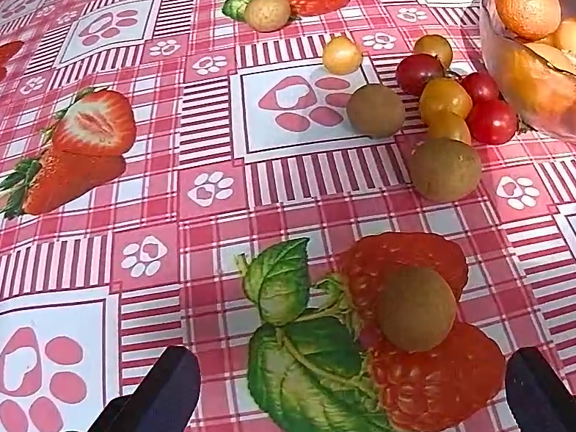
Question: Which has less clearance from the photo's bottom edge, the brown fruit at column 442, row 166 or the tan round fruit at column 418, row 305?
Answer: The tan round fruit

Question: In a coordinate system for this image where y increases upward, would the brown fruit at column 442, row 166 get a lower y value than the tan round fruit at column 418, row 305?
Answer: No

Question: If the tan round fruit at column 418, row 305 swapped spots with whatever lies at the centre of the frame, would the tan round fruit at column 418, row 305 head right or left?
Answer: Left

